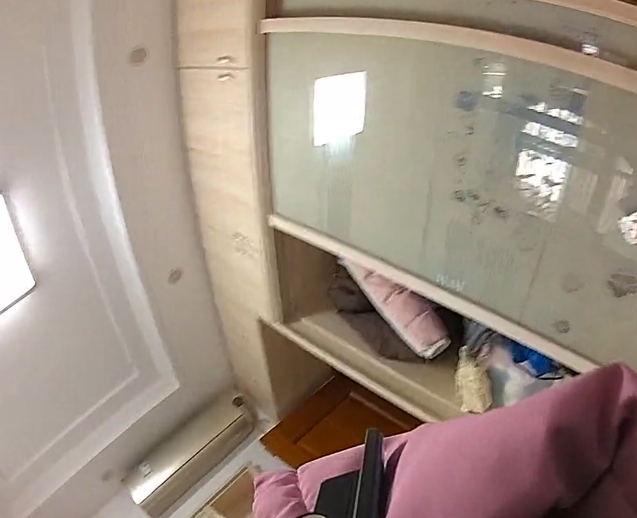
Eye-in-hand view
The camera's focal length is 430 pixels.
Which of the two, the spot at pixel (171,466) or the spot at pixel (306,168), is further from the camera? spot at pixel (171,466)
Please report the distance between the lens and the spot at pixel (410,384). Give it in cm. No need to be exact. 169
Given 110 centimeters, is the spot at pixel (350,239) nearer the camera than that? (Y/N) N.
Checking: how far is the spot at pixel (204,279) from my camera right now in cm? No need to be exact. 236
